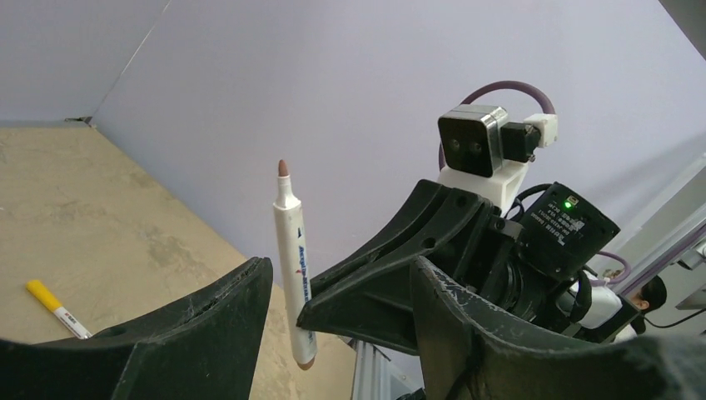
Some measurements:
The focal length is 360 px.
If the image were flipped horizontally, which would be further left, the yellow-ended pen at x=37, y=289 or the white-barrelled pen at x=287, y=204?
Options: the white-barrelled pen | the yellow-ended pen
the white-barrelled pen
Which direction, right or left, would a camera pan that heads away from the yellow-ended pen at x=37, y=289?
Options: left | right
right
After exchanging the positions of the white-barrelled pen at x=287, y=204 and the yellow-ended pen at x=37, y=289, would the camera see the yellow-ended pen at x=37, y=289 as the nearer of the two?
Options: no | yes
yes
